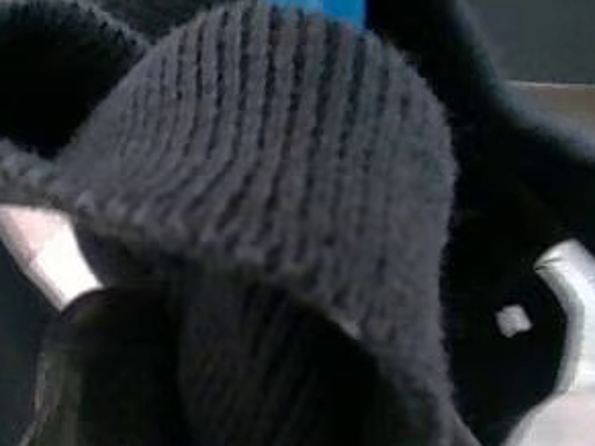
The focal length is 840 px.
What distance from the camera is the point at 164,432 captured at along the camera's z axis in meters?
0.063

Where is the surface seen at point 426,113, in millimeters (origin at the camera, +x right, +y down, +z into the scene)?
(9, -8, 65)

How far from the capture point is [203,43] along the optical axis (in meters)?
0.062

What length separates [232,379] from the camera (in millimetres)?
61

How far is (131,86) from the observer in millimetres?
65

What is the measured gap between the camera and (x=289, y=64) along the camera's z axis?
0.197 feet

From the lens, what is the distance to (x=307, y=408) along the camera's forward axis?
0.060 m

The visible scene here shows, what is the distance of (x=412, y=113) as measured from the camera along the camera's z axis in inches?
2.50

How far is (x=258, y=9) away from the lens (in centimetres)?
6.2

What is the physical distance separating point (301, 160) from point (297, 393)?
17 millimetres

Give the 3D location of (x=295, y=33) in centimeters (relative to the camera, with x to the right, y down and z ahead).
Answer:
(0.0, -1.4, 6.1)

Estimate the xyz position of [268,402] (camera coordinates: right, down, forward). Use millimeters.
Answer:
(-2, 13, 59)

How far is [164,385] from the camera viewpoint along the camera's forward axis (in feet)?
0.218
